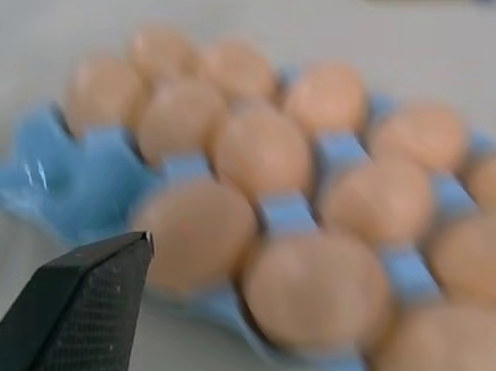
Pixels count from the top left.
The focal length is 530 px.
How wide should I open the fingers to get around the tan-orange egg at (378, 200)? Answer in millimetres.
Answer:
46mm
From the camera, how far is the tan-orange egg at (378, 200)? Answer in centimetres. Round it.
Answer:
21cm
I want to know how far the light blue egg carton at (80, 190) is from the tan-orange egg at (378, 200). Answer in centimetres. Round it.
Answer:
13cm
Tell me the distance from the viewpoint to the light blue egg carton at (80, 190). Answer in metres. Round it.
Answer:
0.24m
